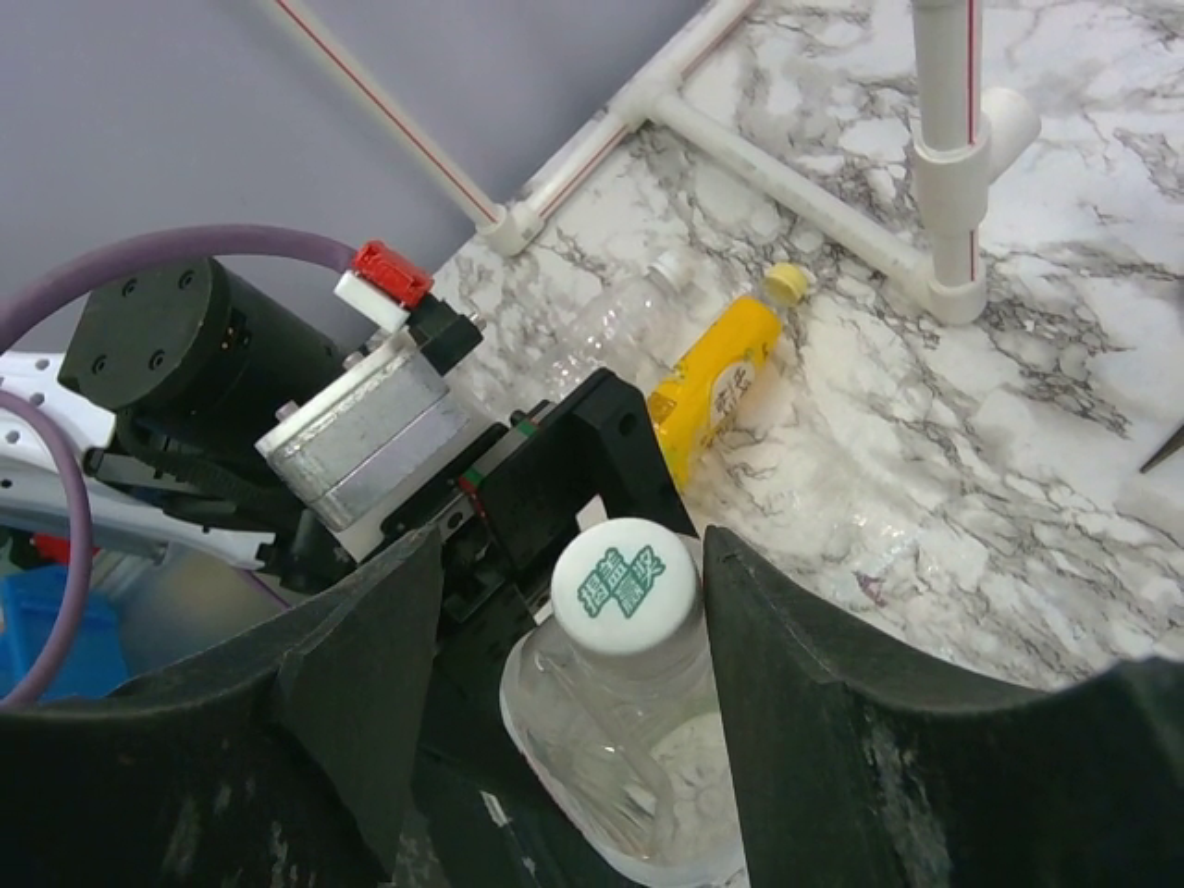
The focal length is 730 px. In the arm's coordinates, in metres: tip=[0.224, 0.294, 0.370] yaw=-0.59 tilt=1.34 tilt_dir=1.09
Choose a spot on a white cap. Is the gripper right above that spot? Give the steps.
White cap: at (626, 605)
Going straight down, the gripper lands at: (569, 544)
Error right in the picture ≈ 0.014 m
Error up in the picture ≈ -0.015 m
Picture right, in the arm's axes = (cos(yaw), sin(yaw)) = (cos(-0.59), sin(-0.59)) = (0.831, -0.556)
Picture up, in the arm's axes = (-sin(yaw), cos(yaw)) = (0.556, 0.831)
Move = error right · picture right + error up · picture up = 0.014 · (0.831, -0.556) + (-0.015) · (0.556, 0.831) = (0.003, -0.020) m
New position = tip + move = (0.224, 0.294) + (0.003, -0.020) = (0.227, 0.274) m
Distance to move = √(0.003² + (-0.020)²) = 0.02022 m
Lined up (within 0.02 m)? 0.02022 ≥ 0.02, so no
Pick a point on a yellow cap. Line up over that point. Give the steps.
Yellow cap: at (787, 285)
Going straight down, the gripper lands at: (569, 544)
Error right in the picture ≈ 0.006 m
Error up in the picture ≈ 0.286 m
Picture right, in the arm's axes = (cos(yaw), sin(yaw)) = (cos(-0.59), sin(-0.59)) = (0.831, -0.556)
Picture up, in the arm's axes = (-sin(yaw), cos(yaw)) = (0.556, 0.831)
Move = error right · picture right + error up · picture up = 0.006 · (0.831, -0.556) + 0.286 · (0.556, 0.831) = (0.164, 0.234) m
New position = tip + move = (0.224, 0.294) + (0.164, 0.234) = (0.388, 0.528) m
Distance to move = √(0.164² + 0.234²) = 0.286 m
Lined up already (within 0.02 m)? 0.286 ≥ 0.02, so no
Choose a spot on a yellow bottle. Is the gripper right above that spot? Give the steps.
Yellow bottle: at (692, 402)
Going straight down, the gripper lands at: (569, 544)
Error right in the picture ≈ -0.061 m (measured parallel to the ground, though from here the point appears right of the landing spot)
Error up in the picture ≈ 0.189 m
Picture right, in the arm's axes = (cos(yaw), sin(yaw)) = (cos(-0.59), sin(-0.59)) = (0.831, -0.556)
Picture up, in the arm's axes = (-sin(yaw), cos(yaw)) = (0.556, 0.831)
Move = error right · picture right + error up · picture up = -0.061 · (0.831, -0.556) + 0.189 · (0.556, 0.831) = (0.054, 0.191) m
New position = tip + move = (0.224, 0.294) + (0.054, 0.191) = (0.278, 0.485) m
Distance to move = √(0.054² + 0.191²) = 0.198 m
Lined up (within 0.02 m)? 0.198 ≥ 0.02, so no
